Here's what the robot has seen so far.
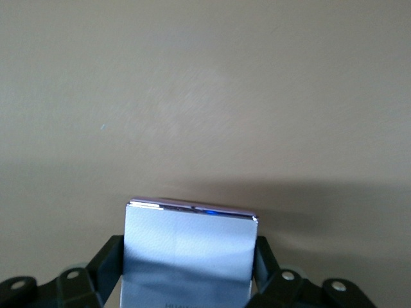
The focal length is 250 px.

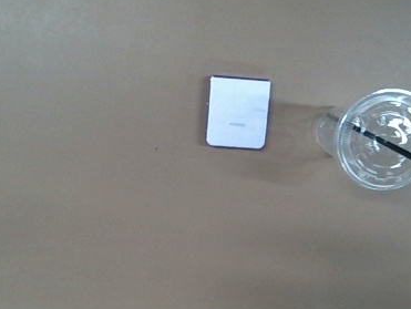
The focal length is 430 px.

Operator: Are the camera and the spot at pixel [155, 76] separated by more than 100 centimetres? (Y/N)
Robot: N
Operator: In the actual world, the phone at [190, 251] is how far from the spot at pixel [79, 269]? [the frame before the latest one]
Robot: 5 centimetres
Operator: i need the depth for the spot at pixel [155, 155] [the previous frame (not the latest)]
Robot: 17 centimetres
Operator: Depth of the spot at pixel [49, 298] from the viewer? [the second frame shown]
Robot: 58 centimetres
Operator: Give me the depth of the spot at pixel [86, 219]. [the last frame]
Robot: 57 centimetres
